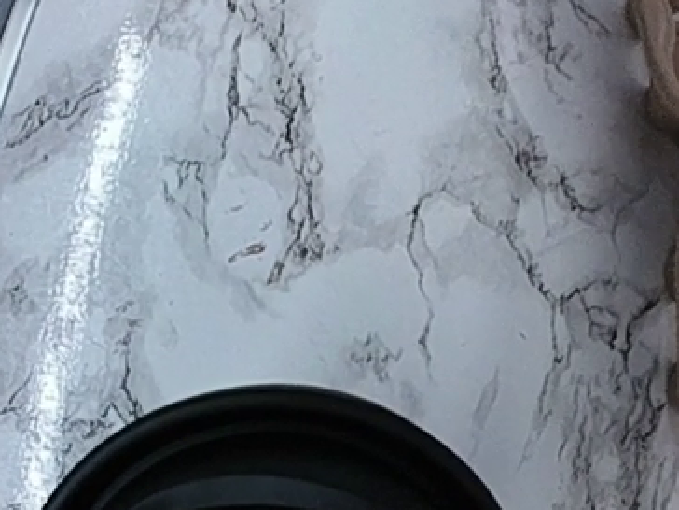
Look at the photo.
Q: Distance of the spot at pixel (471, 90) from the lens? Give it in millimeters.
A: 228 mm
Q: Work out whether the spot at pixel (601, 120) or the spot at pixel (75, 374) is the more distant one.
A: the spot at pixel (601, 120)
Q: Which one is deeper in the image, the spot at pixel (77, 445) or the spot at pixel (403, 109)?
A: the spot at pixel (403, 109)
